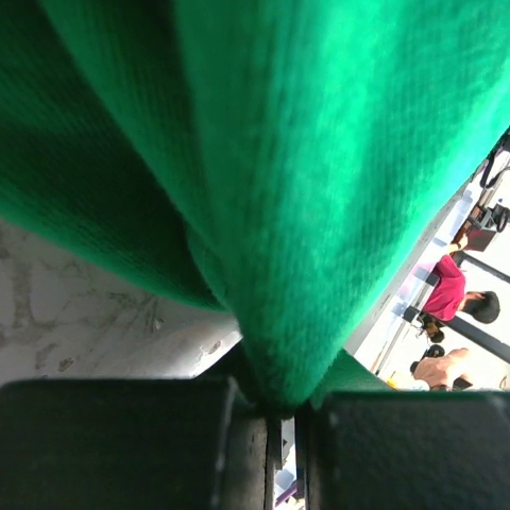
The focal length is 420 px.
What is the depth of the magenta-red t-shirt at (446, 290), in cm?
267.4
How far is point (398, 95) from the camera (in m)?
0.058
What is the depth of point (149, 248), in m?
0.069
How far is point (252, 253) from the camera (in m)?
0.058
